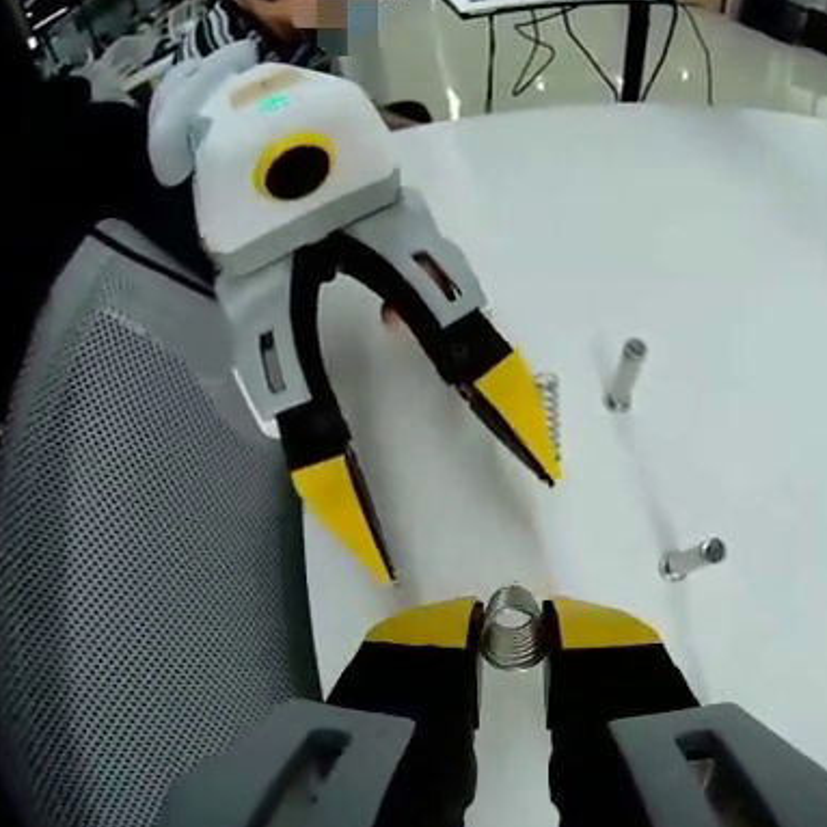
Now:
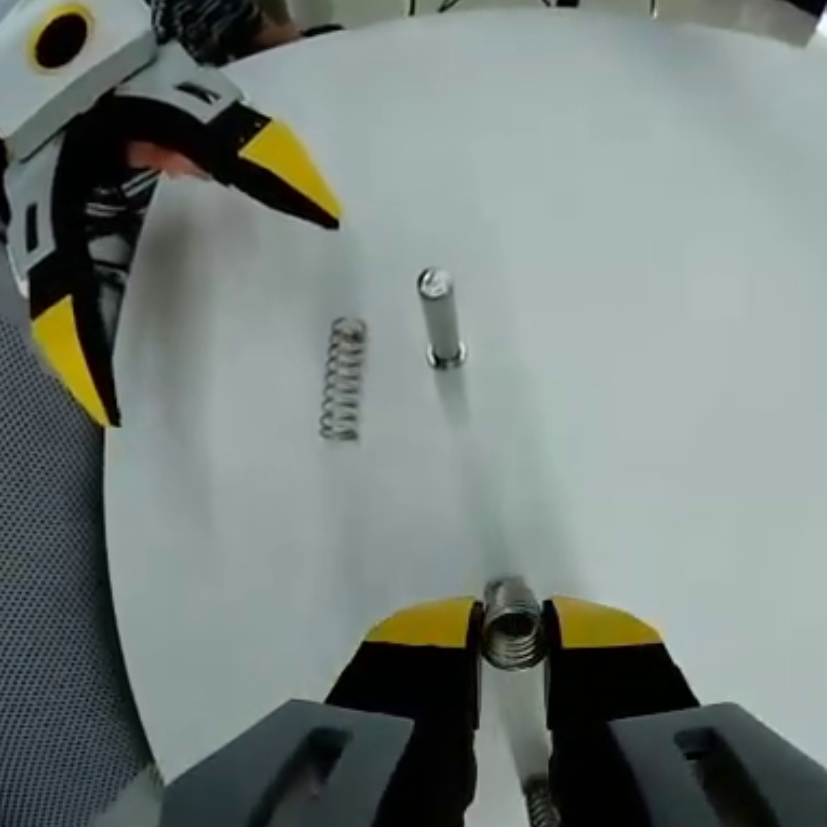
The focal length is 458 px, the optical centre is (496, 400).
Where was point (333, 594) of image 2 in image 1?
[545, 581]
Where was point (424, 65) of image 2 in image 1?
[545, 166]
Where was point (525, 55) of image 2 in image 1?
[624, 158]
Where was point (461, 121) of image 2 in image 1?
[589, 222]
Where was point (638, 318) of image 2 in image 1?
[738, 378]
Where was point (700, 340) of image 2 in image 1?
[780, 391]
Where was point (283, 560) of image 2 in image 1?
[503, 559]
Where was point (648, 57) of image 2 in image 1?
[717, 155]
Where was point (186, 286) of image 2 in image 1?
[380, 346]
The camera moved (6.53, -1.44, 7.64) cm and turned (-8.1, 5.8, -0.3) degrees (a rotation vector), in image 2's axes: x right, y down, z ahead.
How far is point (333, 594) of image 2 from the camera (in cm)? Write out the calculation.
Same point in image 1: (545, 581)
Lens distortion: too large to triangulate
Estimated depth: about 15.8 cm
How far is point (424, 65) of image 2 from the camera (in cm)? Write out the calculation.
Same point in image 1: (545, 166)
Lens distortion: too large to triangulate
Estimated depth: about 28.2 cm
